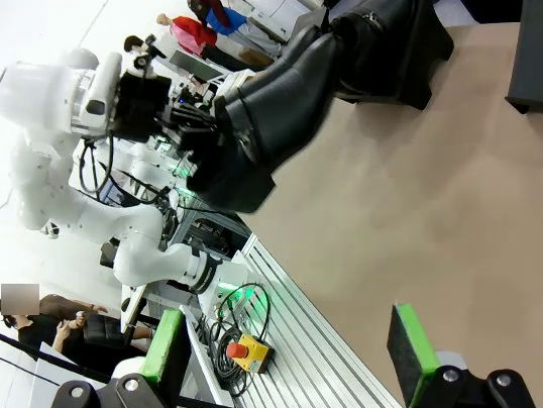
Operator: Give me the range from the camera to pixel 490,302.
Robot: From the viewpoint of this photo, pixel 490,302 is 349 mm away.
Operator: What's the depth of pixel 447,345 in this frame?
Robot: From the viewpoint of this photo, pixel 447,345 is 369 mm away.
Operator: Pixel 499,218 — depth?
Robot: Pixel 499,218 sits 384 mm from the camera.
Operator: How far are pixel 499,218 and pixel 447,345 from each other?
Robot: The real-world distance between pixel 499,218 and pixel 447,345 is approximately 165 mm.
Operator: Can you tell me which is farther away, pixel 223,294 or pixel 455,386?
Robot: Between pixel 223,294 and pixel 455,386, the greater distance from the camera belongs to pixel 223,294.
